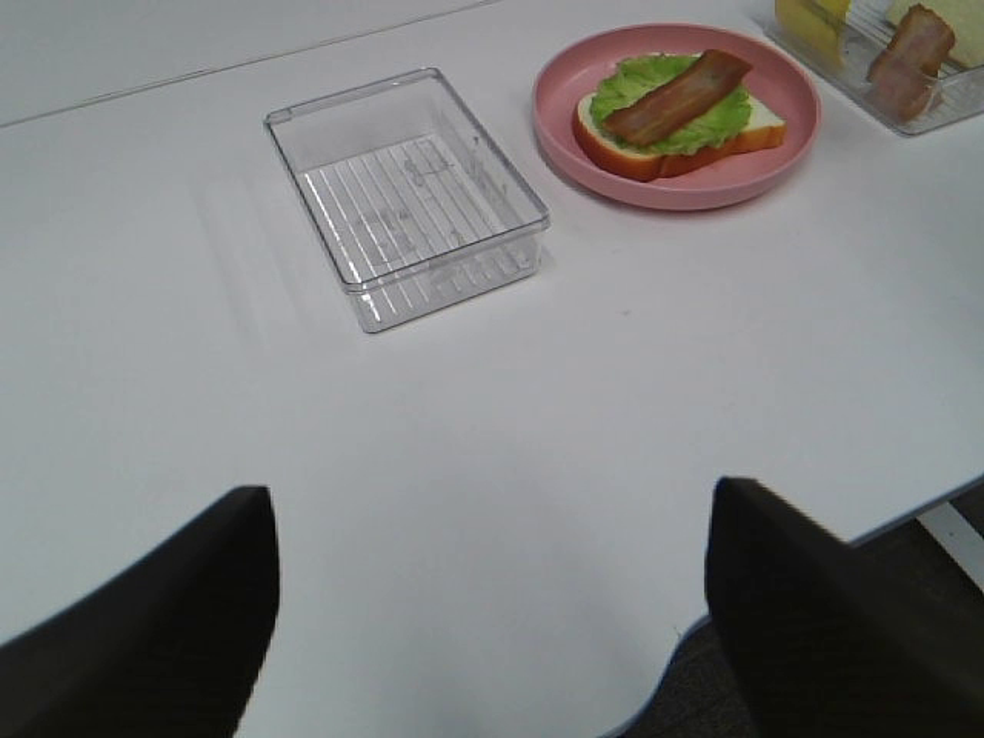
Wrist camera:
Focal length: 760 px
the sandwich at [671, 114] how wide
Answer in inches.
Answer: roughly 5.2 in
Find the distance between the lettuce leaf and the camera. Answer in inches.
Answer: roughly 23.0 in
